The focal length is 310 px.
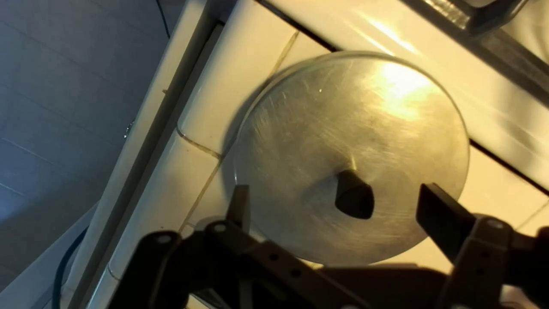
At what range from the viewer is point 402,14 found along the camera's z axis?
19.5cm

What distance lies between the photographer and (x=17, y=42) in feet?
3.82

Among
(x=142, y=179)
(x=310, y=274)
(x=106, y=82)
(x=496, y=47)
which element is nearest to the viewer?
(x=310, y=274)

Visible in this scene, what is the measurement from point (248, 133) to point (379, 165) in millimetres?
86

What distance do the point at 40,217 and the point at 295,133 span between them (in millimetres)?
1736

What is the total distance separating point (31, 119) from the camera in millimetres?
1287

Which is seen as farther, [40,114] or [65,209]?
[65,209]

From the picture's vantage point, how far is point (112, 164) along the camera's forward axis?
134.0cm

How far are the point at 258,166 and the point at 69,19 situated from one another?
1268mm

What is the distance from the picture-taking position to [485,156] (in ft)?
0.74

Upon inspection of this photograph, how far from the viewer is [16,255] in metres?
1.59

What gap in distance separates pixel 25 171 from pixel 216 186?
1.56 m

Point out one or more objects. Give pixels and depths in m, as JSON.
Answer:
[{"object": "lid", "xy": [300, 128], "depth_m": 0.197}, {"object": "dark knob", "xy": [355, 201], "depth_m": 0.174}]

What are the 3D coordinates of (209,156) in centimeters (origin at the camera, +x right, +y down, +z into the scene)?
(-5.0, 0.0, 23.4)

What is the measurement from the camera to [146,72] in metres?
1.17

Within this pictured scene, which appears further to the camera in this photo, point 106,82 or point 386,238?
point 106,82

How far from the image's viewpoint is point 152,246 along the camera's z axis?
10.3 cm

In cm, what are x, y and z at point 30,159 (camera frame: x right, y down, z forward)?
(-106.3, 1.0, 136.1)
